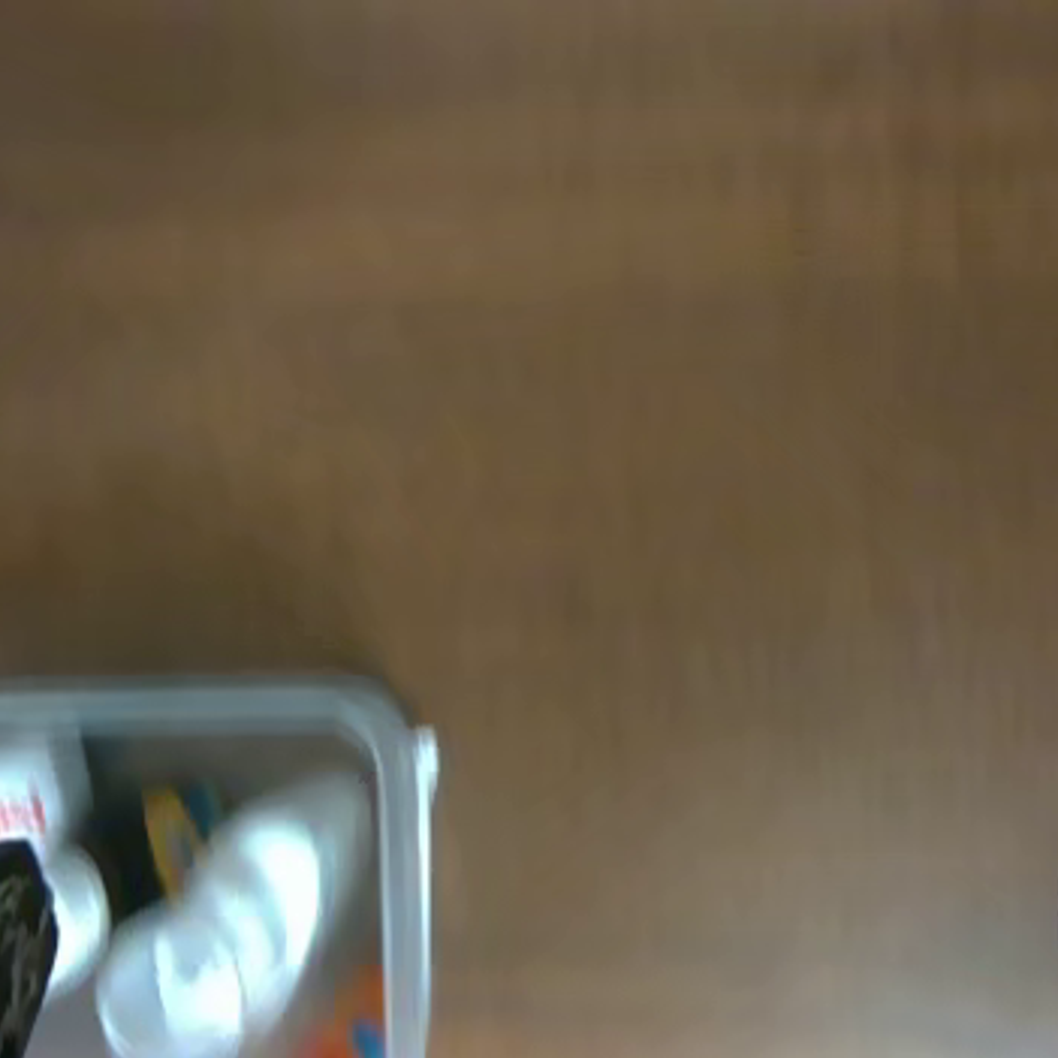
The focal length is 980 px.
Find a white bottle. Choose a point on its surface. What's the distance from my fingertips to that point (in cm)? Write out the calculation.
Where the fingertips would meet: at (516, 898), depth ≈ 9.5 cm
White bottle: at (209, 960), depth ≈ 21.2 cm
Ahead = object depth − fingertip depth = 21.2 − 9.5 = 11.7 cm
Right of the fingertips ≈ -6.7 cm
Down from the fingertips ≈ 5.7 cm
Straight-line distance = √(ahead² + right² + down²) = √(11.7² + (-6.7)² + 5.7²) = 14.6 cm
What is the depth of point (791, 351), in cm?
35.6
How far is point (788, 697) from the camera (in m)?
0.34
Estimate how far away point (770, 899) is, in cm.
33.0
